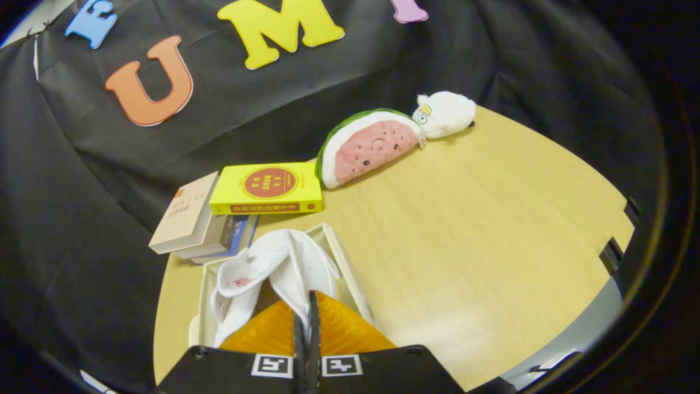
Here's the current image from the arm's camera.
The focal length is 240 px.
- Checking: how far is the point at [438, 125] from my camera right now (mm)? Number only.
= 595
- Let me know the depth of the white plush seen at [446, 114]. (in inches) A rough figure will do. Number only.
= 23
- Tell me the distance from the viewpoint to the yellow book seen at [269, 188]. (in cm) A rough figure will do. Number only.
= 54
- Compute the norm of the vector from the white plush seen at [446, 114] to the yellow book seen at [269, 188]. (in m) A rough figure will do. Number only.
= 0.52
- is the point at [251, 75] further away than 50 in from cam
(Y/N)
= N
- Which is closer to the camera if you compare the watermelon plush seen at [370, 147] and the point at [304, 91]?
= watermelon plush seen at [370, 147]
